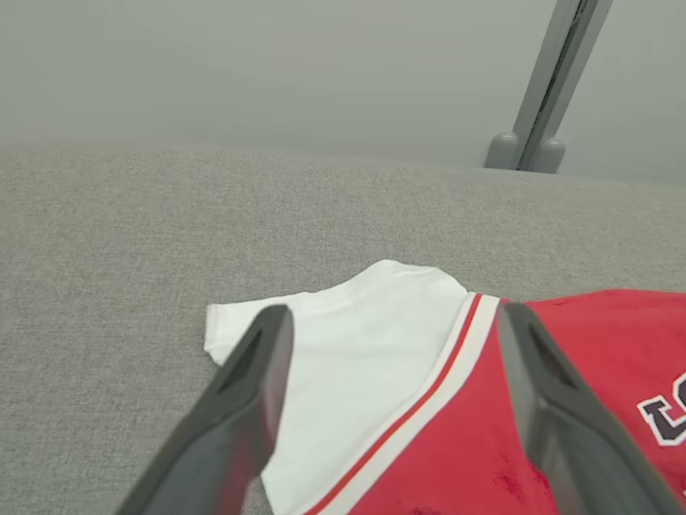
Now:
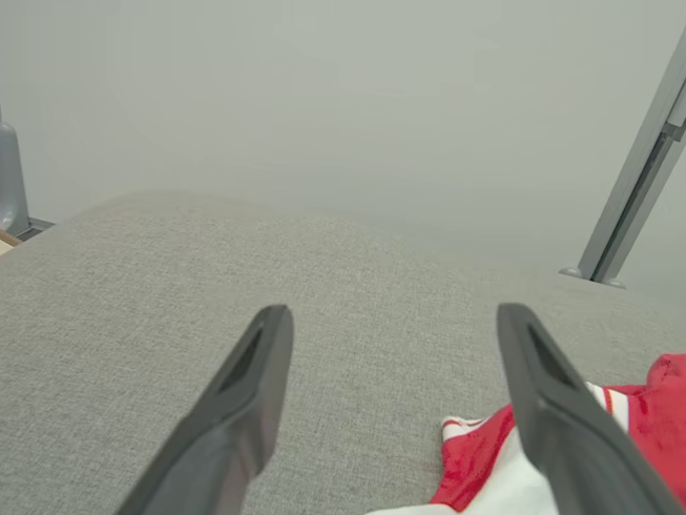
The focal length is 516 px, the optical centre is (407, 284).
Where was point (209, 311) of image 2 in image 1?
[59, 371]
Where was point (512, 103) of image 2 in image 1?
out of view
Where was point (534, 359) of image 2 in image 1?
on the gripper
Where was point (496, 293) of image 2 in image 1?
[427, 233]
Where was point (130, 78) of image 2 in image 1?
out of view
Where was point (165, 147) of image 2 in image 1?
out of view
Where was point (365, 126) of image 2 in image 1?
out of view
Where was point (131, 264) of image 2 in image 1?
out of view
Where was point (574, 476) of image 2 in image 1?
on the gripper
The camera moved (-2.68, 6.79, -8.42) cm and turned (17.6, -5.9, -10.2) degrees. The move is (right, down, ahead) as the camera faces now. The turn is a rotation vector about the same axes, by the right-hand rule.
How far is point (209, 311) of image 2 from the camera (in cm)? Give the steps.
Match in image 1: (59, 371)
Lens distortion: too large to triangulate
Depth ≈ 31.6 cm
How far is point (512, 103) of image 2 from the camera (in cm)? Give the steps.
Match in image 1: out of view, so can't triangulate
Depth ≈ 71.8 cm
